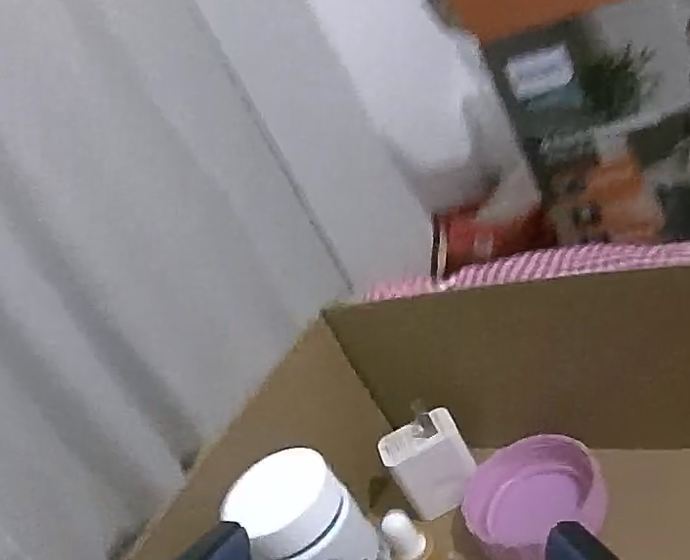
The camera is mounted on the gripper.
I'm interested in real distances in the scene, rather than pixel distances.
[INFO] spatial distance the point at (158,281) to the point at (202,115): 0.4 metres.
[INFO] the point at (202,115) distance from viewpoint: 1.5 metres.
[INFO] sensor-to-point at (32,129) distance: 1.3 metres.
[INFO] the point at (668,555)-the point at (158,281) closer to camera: The point at (668,555).
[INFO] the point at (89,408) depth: 1.3 metres.
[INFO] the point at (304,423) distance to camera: 0.4 metres.
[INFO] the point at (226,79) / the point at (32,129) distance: 0.5 metres.
